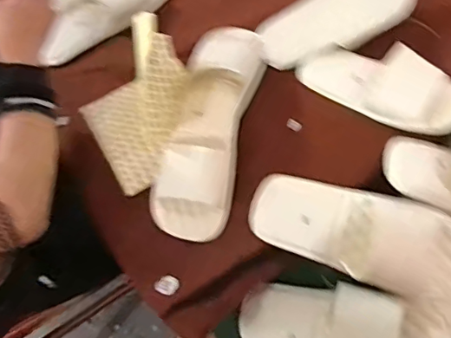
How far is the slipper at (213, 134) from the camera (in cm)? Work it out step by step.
Opposite edges: (233, 27), (180, 240)
Actual span across the line of sight ≈ 31.4 cm
Span in the image = √((233 − 180)² + (240 − 27)²) = 219 px
Focal length ≈ 530 px
Depth = focal length × actual span / span in the image = 530 × 31.4 / 219 = 76.0 cm
